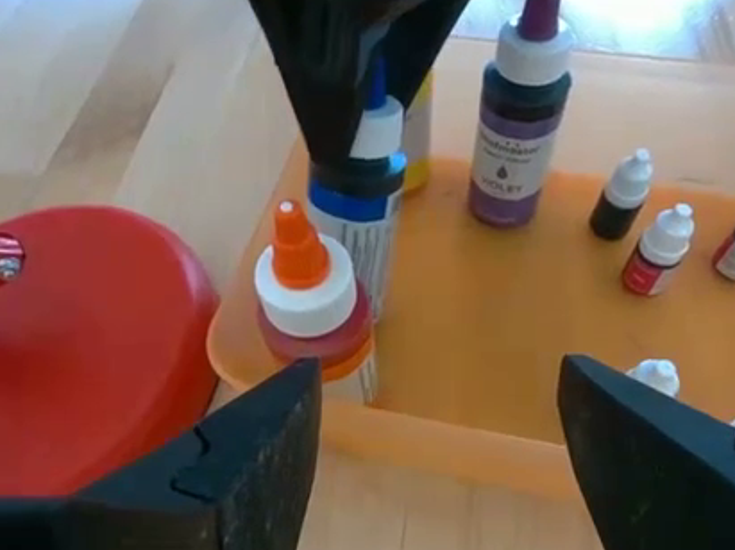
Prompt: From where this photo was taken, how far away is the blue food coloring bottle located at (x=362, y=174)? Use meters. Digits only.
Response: 0.177

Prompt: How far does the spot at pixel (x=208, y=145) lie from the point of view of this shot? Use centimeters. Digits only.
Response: 33.3

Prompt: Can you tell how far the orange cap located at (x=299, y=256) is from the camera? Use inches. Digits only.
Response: 5.8

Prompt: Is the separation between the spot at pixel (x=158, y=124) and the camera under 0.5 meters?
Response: Yes.

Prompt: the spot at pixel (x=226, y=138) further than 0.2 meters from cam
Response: Yes.

